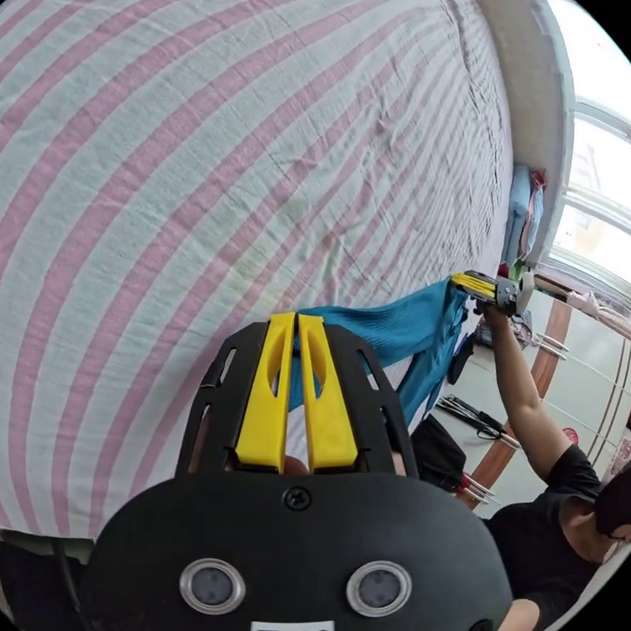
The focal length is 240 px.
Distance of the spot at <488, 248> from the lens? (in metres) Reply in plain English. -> About 0.848 m from the camera.
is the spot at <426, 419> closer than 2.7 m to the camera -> Yes
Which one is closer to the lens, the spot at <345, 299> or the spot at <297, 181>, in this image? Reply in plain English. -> The spot at <297, 181>, it seems.
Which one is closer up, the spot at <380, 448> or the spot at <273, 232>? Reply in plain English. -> That would be the spot at <380, 448>.
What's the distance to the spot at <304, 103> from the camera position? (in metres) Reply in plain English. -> 0.110 m, roughly.
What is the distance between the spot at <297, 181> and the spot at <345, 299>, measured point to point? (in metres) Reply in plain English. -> roughly 0.127 m
